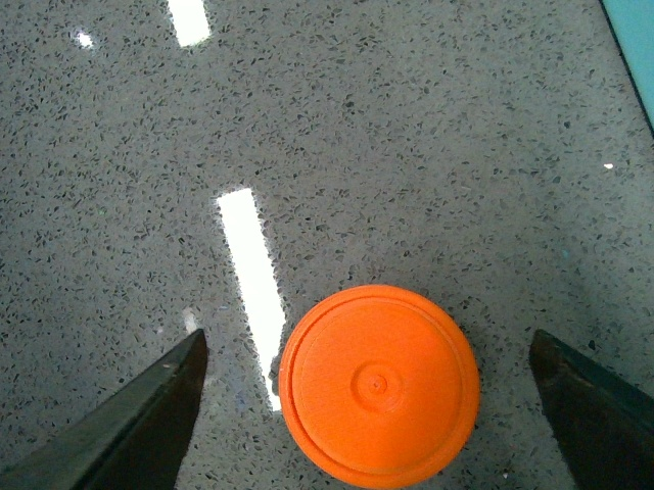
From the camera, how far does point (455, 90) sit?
0.175 m

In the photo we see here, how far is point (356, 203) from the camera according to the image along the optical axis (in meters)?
0.173

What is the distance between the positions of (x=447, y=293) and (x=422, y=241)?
0.024 m

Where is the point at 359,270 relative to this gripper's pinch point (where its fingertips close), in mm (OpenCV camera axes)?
(5, -14, 69)

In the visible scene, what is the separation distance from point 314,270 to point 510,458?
0.107 m

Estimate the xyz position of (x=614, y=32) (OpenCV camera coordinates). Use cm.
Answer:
(11.9, -9.0, 16.7)

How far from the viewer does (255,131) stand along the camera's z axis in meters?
0.180

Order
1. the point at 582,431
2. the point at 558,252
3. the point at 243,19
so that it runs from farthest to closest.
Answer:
the point at 243,19
the point at 558,252
the point at 582,431

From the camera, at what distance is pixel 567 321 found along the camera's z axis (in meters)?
0.161

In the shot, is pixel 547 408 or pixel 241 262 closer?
pixel 547 408

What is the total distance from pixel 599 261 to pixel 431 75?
0.342 ft

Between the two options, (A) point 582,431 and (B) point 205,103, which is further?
(B) point 205,103

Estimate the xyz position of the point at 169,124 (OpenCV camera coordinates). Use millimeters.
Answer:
(-72, -57, 183)

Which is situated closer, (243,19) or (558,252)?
(558,252)

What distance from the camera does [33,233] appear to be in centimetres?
18.2

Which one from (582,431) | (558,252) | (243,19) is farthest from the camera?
(243,19)

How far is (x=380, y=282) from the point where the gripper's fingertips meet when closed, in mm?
70

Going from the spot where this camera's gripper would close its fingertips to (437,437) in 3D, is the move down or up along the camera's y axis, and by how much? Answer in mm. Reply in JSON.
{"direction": "down", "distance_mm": 18}

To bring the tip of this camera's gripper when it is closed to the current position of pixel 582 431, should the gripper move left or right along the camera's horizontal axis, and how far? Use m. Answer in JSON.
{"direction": "right", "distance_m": 0.044}

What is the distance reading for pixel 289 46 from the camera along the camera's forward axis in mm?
183

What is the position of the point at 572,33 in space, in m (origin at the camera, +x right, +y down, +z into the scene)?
(0.105, -0.094, 0.174)

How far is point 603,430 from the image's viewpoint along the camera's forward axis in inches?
3.01

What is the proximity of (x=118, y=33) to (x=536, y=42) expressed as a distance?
0.191m

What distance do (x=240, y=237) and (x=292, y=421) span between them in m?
0.098

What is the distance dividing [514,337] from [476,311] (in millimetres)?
18

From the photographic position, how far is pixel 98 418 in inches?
2.67

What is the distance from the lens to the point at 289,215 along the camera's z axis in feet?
0.570
